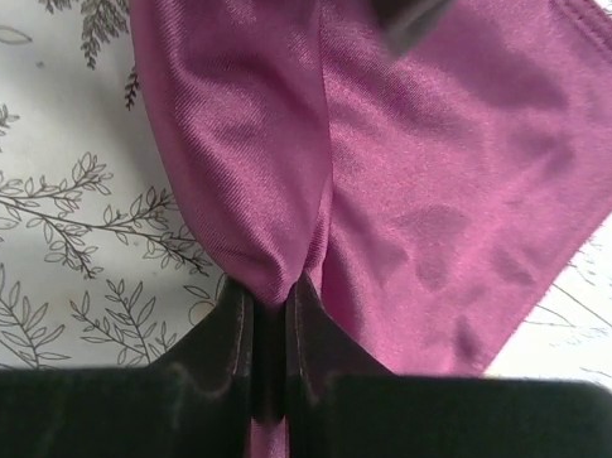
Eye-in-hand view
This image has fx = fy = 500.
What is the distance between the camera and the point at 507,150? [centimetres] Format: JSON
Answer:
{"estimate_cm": 17.0}
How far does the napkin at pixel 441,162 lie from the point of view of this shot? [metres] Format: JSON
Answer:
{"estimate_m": 0.163}
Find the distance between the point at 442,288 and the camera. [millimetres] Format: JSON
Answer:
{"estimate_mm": 182}
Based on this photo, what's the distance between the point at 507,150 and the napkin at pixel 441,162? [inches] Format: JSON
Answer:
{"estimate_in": 1.0}
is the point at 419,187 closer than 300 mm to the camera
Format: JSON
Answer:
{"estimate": true}
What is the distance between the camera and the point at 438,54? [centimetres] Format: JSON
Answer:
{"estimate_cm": 14.8}
